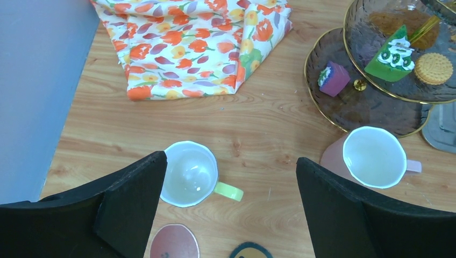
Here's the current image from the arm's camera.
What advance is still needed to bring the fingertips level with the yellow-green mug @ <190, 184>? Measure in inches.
3.9 in
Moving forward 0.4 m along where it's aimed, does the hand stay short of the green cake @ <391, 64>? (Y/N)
N
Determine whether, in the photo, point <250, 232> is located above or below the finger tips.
below
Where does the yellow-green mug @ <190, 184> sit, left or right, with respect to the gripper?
left
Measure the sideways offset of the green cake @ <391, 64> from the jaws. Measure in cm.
right by 20.5 cm
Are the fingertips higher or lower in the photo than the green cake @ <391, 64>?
lower
